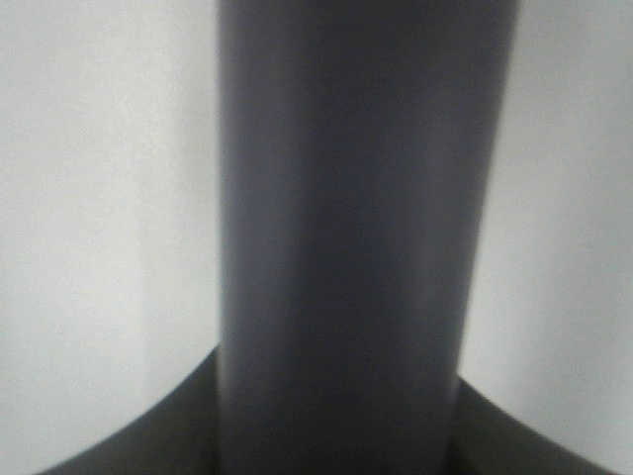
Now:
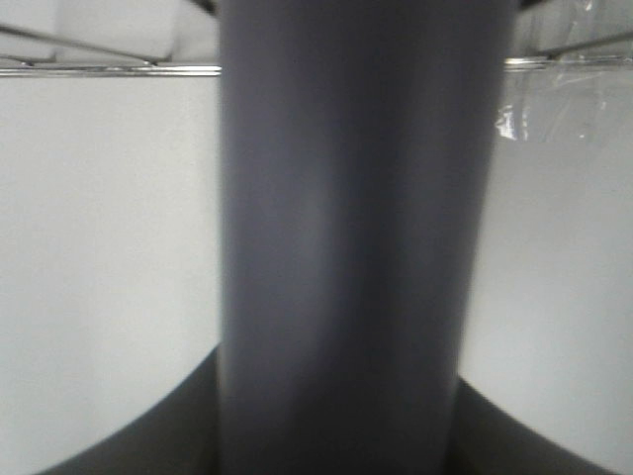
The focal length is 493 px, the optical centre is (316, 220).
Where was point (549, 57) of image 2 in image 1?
out of view
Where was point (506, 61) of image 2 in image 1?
out of view
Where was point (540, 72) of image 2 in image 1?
out of view
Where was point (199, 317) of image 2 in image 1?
[122, 119]
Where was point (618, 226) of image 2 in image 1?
[564, 22]
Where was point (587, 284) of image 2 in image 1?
[530, 89]
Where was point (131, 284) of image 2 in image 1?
[41, 75]
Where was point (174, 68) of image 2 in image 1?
out of view
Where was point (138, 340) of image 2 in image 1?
[52, 147]
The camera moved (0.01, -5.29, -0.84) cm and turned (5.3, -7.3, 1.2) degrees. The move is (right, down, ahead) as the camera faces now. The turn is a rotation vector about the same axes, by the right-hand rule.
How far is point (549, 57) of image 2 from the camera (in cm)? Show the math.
Same point in image 1: out of view, so can't triangulate
Depth by eye ≈ 14.9 cm
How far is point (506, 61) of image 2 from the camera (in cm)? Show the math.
Same point in image 1: out of view, so can't triangulate
Depth by eye ≈ 15.0 cm
